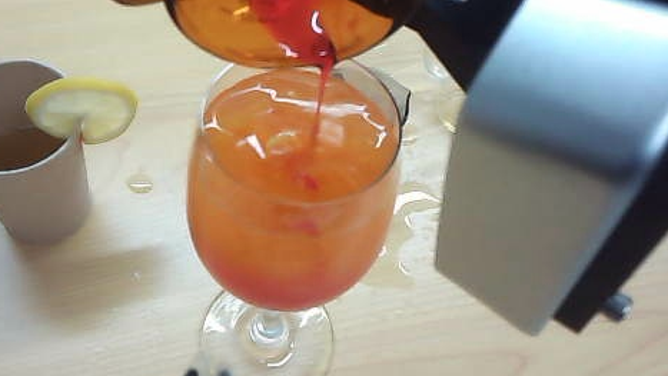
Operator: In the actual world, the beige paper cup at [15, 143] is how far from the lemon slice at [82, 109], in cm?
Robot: 8.5
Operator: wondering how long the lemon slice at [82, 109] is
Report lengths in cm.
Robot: 5.2
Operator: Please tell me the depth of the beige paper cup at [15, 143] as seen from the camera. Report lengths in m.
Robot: 0.386
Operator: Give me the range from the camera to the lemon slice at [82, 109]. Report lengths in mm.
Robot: 326
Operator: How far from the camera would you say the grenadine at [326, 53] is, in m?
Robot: 0.164
